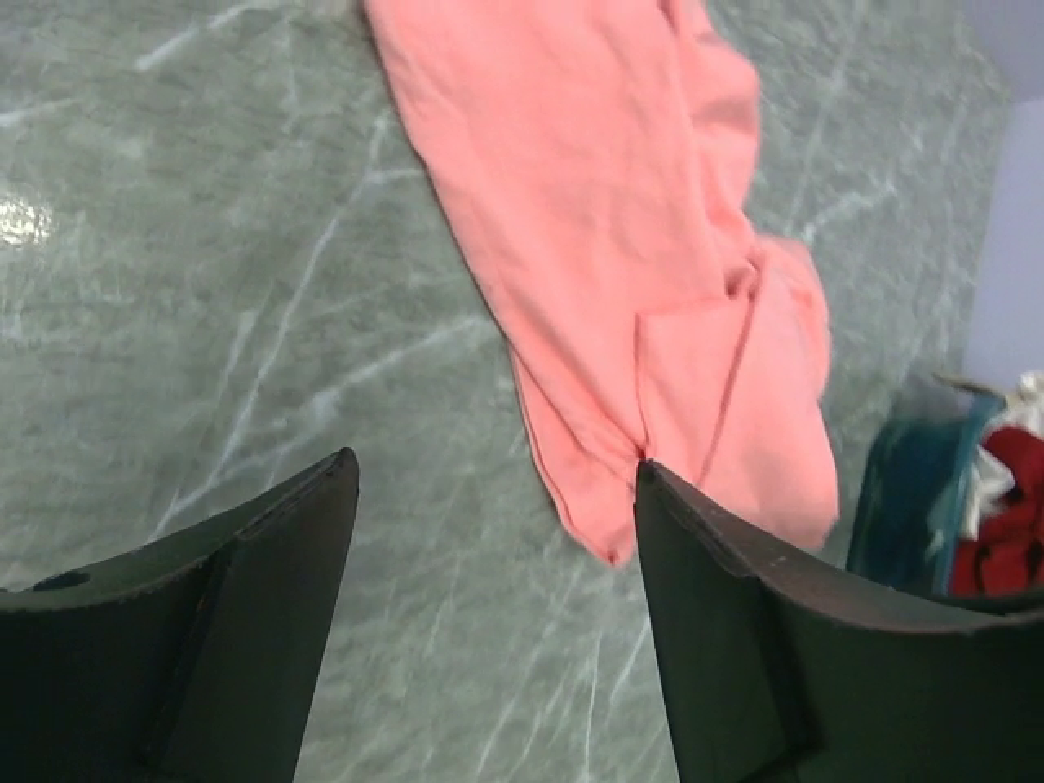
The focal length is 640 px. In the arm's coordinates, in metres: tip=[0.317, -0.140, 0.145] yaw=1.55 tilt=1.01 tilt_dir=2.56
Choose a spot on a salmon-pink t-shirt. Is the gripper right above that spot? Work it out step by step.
Salmon-pink t-shirt: at (622, 245)
Going straight down, the gripper lands at: (293, 419)
Gap right in the image ~ 0.150 m
Gap up in the image ~ 0.078 m
Image right, in the arm's axes = (cos(yaw), sin(yaw)) = (cos(1.55), sin(1.55)) = (0.021, 1.000)
Image up, in the arm's axes = (-sin(yaw), cos(yaw)) = (-1.000, 0.021)
Move = gap right * image right + gap up * image up = 0.150 * (0.021, 1.000) + 0.078 * (-1.000, 0.021) = (-0.075, 0.152) m
Target = tip + move = (0.317, -0.140) + (-0.075, 0.152) = (0.242, 0.012) m
Distance to move = sqrt((-0.075)**2 + 0.152**2) = 0.169 m
Lined up (within 0.02 m)? 0.169 >= 0.02, so no
